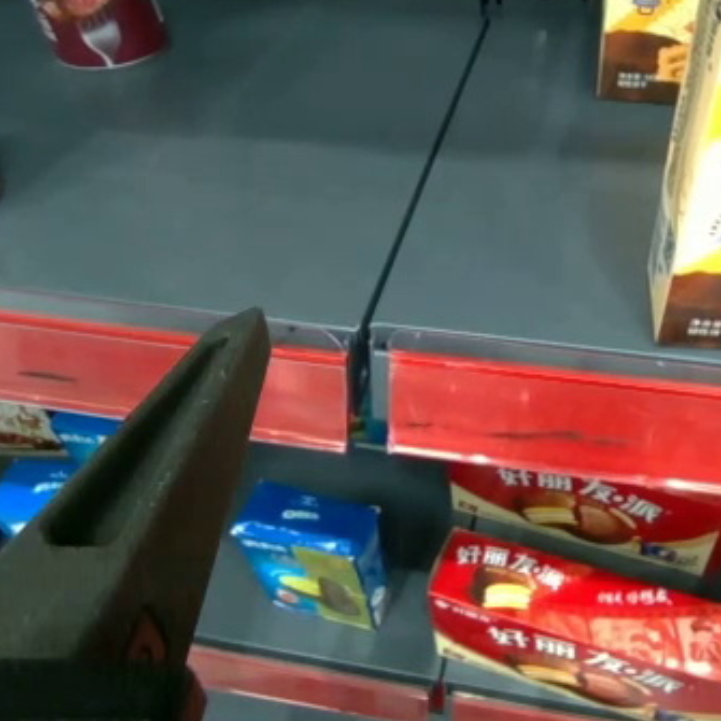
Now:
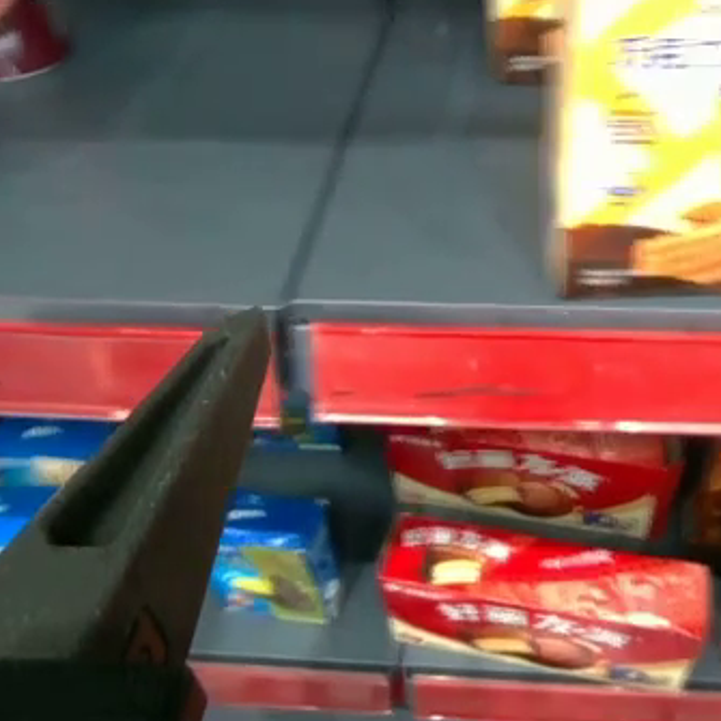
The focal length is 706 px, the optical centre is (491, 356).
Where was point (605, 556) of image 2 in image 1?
[664, 596]
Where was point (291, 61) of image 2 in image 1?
[385, 64]
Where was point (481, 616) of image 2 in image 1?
[529, 644]
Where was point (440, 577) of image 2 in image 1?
[490, 600]
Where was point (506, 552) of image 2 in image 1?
[560, 580]
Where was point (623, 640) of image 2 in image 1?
[675, 686]
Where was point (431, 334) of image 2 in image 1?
[515, 373]
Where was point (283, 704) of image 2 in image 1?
[324, 707]
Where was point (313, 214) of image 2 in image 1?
[398, 230]
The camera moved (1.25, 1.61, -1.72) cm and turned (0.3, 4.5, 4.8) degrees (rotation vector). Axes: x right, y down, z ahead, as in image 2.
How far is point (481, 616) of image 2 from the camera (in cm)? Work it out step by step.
Match in image 1: (529, 644)
Lens distortion: small
With the camera's turn undone = (529, 644) rotated by (-0.3, -4.5, -4.8) degrees = (498, 646)
Disparity in y = 646 - 616 = 30 px
Pixels from centre = 646 - 356 = 290 px
Depth = (focal length × move down - pixels from centre × move ahead) / disparity = (706 × 1.61 - 290 × (-1.72)) / 30 = (1136.66 - (-498.8)) / 30 = 1635.46 / 30 = 54.5 cm
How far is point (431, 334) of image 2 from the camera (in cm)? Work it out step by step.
Match in image 1: (515, 373)
Lens distortion: small
With the camera's turn undone = (515, 373) rotated by (-0.3, -4.5, -4.8) degrees = (461, 377)
Disparity in y = 377 - 334 = 43 px
Pixels from centre = 377 - 356 = 21 px
Depth = (focal length × move down - pixels from centre × move ahead) / disparity = (706 × 1.61 - 21 × (-1.72)) / 43 = (1136.66 - (-36.12)) / 43 = 1172.78 / 43 = 27.3 cm
